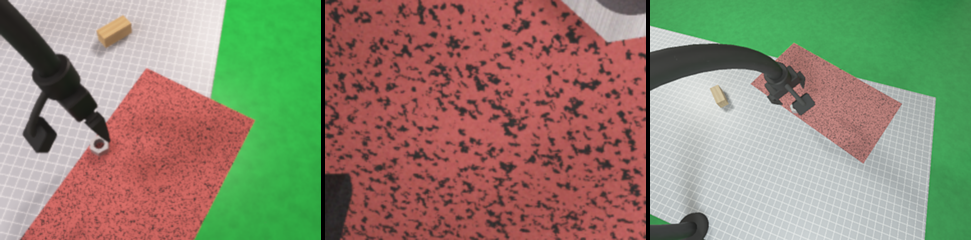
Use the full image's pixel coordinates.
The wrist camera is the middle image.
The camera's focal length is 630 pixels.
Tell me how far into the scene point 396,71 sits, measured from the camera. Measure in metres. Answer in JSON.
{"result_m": 0.234}
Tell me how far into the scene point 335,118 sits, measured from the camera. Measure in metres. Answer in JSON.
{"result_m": 0.260}
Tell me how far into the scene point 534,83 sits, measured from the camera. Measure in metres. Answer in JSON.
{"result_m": 0.220}
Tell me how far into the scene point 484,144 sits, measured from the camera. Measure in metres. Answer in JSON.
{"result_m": 0.247}
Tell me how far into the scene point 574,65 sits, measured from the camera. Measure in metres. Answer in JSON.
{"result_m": 0.210}
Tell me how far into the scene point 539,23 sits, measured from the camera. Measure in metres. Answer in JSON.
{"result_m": 0.203}
